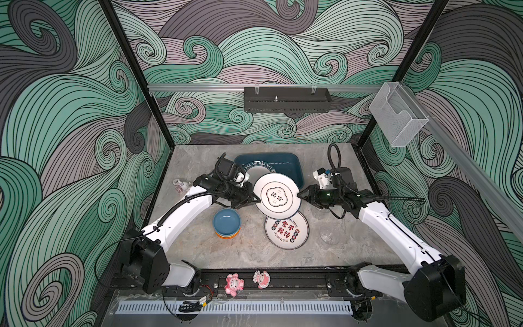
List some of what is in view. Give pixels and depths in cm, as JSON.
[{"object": "white slotted cable duct", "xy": [272, 307], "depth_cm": 70.7}, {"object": "blue shallow bowl", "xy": [226, 222], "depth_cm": 83.2}, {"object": "pink plush pig figure", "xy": [233, 284], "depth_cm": 72.0}, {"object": "orange shallow bowl", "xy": [226, 237], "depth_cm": 81.5}, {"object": "pink white small figure", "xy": [263, 279], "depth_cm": 73.4}, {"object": "clear plastic cup", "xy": [328, 236], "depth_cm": 87.3}]
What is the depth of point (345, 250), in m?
0.84
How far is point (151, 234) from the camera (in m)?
0.43
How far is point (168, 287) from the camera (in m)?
0.74
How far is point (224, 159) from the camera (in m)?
0.64
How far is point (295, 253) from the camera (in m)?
0.83
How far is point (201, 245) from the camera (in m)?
0.85
